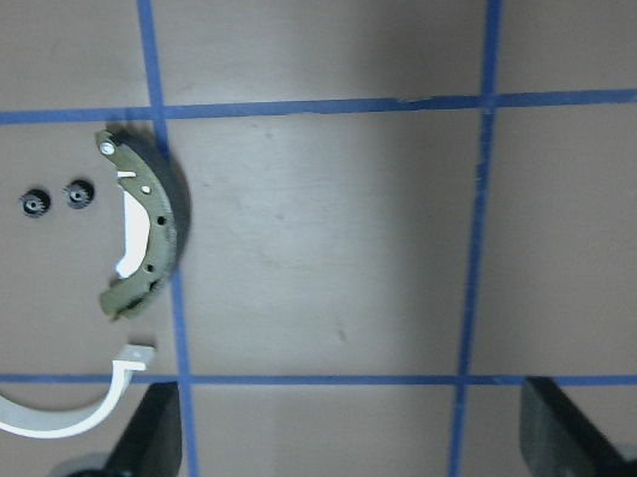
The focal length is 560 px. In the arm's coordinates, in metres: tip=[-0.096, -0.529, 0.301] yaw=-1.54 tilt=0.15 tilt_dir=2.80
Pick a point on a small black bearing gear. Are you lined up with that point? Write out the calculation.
Small black bearing gear: pixel (79, 194)
Going straight down, the gripper lands at: (340, 166)
Error right in the picture ≈ -0.219 m
Error up in the picture ≈ -0.018 m
Picture right, in the arm's axes = (cos(yaw), sin(yaw)) = (cos(-1.54), sin(-1.54)) = (0.031, -1.000)
Picture up, in the arm's axes = (-sin(yaw), cos(yaw)) = (1.000, 0.031)
Move = error right * picture right + error up * picture up = -0.219 * (0.031, -1.000) + (-0.018) * (1.000, 0.031) = (-0.025, 0.218) m
Goal = tip + move = (-0.096, -0.529) + (-0.025, 0.218) = (-0.121, -0.311) m
Length of the move = sqrt((-0.025)^2 + 0.218^2) = 0.219 m
Lined up (within 0.02 m)? 0.219 >= 0.02, so no
